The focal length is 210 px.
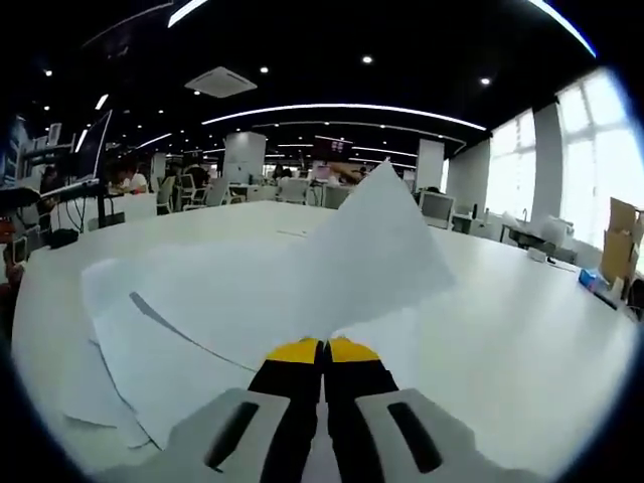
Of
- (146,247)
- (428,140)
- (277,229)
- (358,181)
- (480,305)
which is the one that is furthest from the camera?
(428,140)

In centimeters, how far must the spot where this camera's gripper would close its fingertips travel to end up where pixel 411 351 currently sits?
8.0

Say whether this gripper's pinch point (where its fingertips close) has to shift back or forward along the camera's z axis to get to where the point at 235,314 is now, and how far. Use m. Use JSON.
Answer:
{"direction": "forward", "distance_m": 0.057}

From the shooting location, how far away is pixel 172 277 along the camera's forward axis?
227 mm

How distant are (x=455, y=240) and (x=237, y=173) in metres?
5.72

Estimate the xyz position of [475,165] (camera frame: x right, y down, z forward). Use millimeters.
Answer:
(3745, -1964, 3937)

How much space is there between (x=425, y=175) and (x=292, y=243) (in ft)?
18.97

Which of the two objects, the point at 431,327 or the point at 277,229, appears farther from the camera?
the point at 277,229

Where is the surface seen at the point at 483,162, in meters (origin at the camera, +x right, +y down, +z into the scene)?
(3.640, -1.881, 3.505)

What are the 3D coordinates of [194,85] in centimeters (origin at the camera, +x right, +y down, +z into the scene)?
(-208.5, -261.8, 222.0)

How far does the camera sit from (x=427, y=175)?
5072 mm

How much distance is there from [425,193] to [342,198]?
3.222 ft

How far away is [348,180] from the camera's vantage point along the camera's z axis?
7.978 feet

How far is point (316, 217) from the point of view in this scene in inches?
29.81

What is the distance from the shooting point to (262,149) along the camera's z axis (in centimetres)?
559.9

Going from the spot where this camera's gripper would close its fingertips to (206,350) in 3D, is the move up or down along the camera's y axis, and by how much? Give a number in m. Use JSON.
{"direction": "down", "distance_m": 0.026}

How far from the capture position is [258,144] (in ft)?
18.00

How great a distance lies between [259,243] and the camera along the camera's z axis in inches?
16.11

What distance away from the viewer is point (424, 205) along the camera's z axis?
7.532ft

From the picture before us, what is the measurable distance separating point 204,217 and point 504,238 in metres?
3.40

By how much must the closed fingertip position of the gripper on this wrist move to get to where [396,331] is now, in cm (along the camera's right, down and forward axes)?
(6.0, 2.7, 5.5)

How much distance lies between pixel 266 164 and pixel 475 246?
20.172 feet

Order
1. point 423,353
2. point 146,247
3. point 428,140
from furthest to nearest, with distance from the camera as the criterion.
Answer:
point 428,140 > point 146,247 > point 423,353

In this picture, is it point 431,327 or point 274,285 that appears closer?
point 431,327

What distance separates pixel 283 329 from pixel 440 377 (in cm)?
14.0

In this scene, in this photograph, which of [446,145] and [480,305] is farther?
[446,145]

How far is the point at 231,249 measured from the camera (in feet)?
1.18
